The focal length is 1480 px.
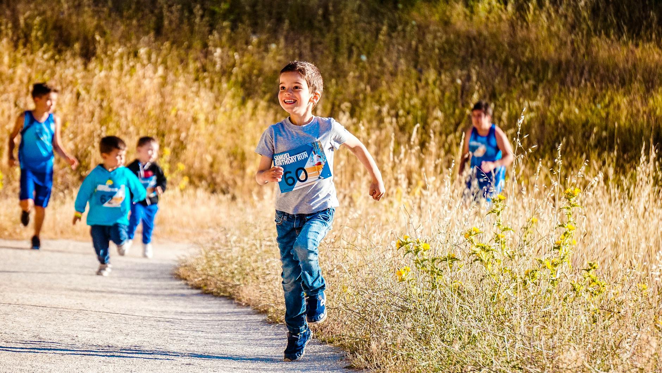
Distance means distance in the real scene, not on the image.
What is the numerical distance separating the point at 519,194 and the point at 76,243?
21.5 ft

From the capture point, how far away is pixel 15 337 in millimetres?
9352

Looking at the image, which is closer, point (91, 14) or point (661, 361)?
point (661, 361)

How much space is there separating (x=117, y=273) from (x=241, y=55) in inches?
820

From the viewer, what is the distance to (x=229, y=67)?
35594 mm

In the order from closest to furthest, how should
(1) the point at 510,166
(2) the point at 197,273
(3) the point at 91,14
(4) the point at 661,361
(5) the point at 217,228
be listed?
(4) the point at 661,361
(2) the point at 197,273
(5) the point at 217,228
(1) the point at 510,166
(3) the point at 91,14

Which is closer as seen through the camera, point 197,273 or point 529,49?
point 197,273

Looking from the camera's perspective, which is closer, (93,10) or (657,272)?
(657,272)

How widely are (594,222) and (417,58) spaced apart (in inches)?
961

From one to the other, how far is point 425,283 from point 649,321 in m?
1.37

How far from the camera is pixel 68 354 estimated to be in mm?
8734

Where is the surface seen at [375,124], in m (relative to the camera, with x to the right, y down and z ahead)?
(0.92, -1.26, 30.37)

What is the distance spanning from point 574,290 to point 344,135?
187cm

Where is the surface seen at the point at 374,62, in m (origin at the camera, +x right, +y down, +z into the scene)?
(1.05, -2.97, 35.50)

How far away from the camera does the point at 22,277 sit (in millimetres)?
14336

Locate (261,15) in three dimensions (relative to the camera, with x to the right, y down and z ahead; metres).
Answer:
(-1.88, -4.60, 39.84)

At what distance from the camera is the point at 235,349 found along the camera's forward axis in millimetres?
9531

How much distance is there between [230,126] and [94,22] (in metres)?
5.45

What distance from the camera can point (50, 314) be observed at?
1095 cm

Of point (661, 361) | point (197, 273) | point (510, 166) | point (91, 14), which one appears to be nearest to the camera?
point (661, 361)

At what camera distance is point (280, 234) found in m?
9.19

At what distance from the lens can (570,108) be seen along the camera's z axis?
2622cm

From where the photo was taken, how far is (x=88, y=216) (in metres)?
15.4
